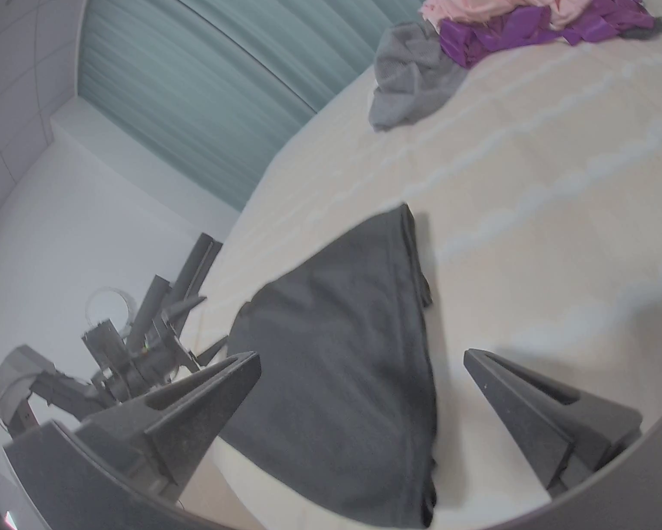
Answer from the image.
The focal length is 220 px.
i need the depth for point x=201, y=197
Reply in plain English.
Depth: 2315 mm.
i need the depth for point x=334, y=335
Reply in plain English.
Depth: 159 mm.
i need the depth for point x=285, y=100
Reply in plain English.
Depth: 1349 mm.
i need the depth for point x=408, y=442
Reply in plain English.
Depth: 96 mm.
